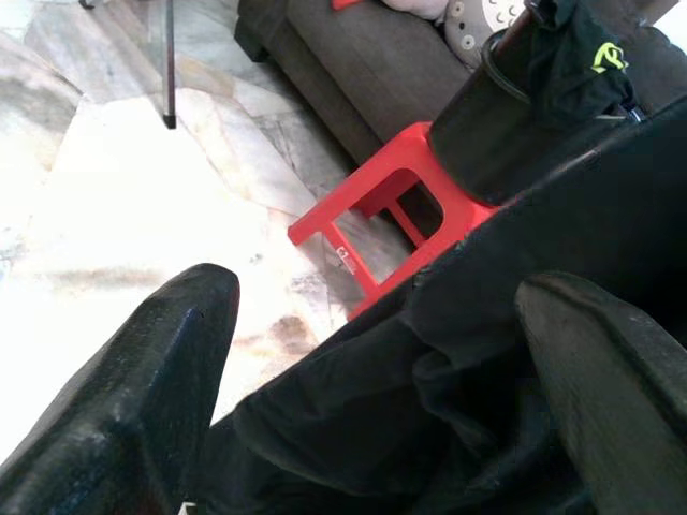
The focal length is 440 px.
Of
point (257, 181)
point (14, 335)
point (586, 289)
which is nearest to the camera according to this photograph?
point (586, 289)

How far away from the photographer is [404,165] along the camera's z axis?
2.908 ft

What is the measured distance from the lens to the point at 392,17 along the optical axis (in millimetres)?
1126

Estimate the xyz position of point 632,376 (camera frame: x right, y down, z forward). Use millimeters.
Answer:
(43, 17, 65)

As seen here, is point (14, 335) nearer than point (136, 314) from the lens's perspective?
No

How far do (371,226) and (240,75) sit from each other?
58.4 centimetres

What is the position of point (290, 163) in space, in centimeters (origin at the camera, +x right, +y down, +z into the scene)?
(-15.7, -26.6, 118.5)

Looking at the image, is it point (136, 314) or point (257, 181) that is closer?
point (136, 314)

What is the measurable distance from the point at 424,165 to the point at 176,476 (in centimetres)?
84.7

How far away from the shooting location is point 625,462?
0.067 meters

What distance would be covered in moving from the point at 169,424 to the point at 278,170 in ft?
3.688

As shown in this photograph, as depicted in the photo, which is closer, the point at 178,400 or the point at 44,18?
the point at 178,400

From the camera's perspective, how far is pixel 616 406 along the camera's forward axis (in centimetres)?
6.8

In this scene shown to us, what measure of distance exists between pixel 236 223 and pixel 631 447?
95.2cm

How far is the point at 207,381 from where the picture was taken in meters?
0.077

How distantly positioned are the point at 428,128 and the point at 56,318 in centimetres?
74.1

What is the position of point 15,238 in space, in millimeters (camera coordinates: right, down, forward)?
(-531, -36, 689)

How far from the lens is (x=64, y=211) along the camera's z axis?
2.485ft

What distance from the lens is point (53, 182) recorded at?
0.772m

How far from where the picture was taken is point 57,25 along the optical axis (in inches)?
37.12

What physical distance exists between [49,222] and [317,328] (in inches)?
21.14

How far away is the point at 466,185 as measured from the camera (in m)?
0.818

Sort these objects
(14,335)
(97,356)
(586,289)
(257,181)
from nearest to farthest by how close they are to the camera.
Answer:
(97,356)
(586,289)
(14,335)
(257,181)
